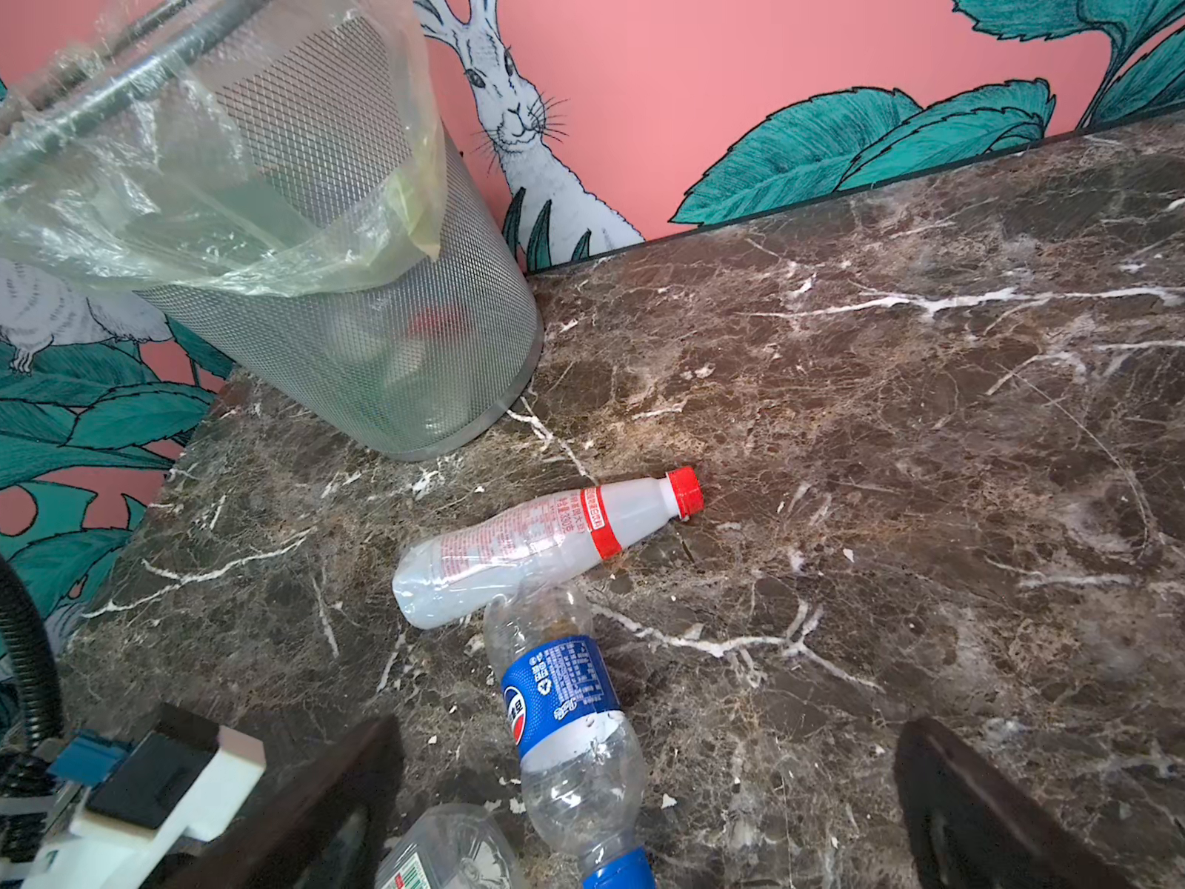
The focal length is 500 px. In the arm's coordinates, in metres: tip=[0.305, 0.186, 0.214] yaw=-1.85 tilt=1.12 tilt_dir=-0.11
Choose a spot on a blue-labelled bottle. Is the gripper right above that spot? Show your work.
Blue-labelled bottle: at (563, 700)
Where the gripper would land: (778, 805)
Error right in the image ~ -0.093 m
Error up in the image ~ 0.042 m
Image right, in the arm's axes = (cos(yaw), sin(yaw)) = (cos(-1.85), sin(-1.85)) = (-0.276, -0.961)
Image up, in the arm's axes = (-sin(yaw), cos(yaw)) = (0.961, -0.276)
Move = error right * image right + error up * image up = -0.093 * (-0.276, -0.961) + 0.042 * (0.961, -0.276) = (0.066, 0.078) m
Goal = tip + move = (0.305, 0.186) + (0.066, 0.078) = (0.371, 0.264) m
Distance to move = sqrt(0.066**2 + 0.078**2) = 0.102 m
Lined up (within 0.02 m)? 0.102 >= 0.02, so no
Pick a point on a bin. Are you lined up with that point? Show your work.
Bin: at (370, 331)
Where the gripper would land: (778, 805)
Error right in the image ~ -0.216 m
Error up in the image ~ 0.257 m
Image right, in the arm's axes = (cos(yaw), sin(yaw)) = (cos(-1.85), sin(-1.85)) = (-0.276, -0.961)
Image up, in the arm's axes = (-sin(yaw), cos(yaw)) = (0.961, -0.276)
Move = error right * image right + error up * image up = -0.216 * (-0.276, -0.961) + 0.257 * (0.961, -0.276) = (0.307, 0.137) m
Goal = tip + move = (0.305, 0.186) + (0.307, 0.137) = (0.612, 0.323) m
Distance to move = sqrt(0.307**2 + 0.137**2) = 0.336 m
Lined up (within 0.02 m)? 0.336 >= 0.02, so no
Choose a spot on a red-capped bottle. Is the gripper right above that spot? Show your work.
Red-capped bottle: at (533, 540)
Where the gripper would land: (778, 805)
Error right in the image ~ -0.122 m
Error up in the image ~ 0.131 m
Image right, in the arm's axes = (cos(yaw), sin(yaw)) = (cos(-1.85), sin(-1.85)) = (-0.276, -0.961)
Image up, in the arm's axes = (-sin(yaw), cos(yaw)) = (0.961, -0.276)
Move = error right * image right + error up * image up = -0.122 * (-0.276, -0.961) + 0.131 * (0.961, -0.276) = (0.160, 0.081) m
Goal = tip + move = (0.305, 0.186) + (0.160, 0.081) = (0.465, 0.267) m
Distance to move = sqrt(0.160**2 + 0.081**2) = 0.179 m
Lined up (within 0.02 m)? 0.179 >= 0.02, so no
